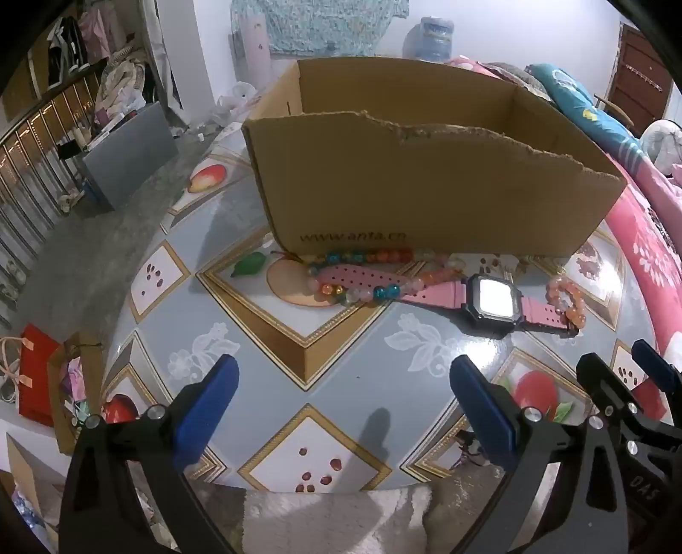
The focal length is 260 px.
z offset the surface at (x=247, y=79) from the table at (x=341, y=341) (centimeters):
128.5
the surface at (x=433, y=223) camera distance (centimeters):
17.0
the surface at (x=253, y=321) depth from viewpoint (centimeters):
17.4
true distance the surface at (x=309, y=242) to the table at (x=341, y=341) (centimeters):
7.5
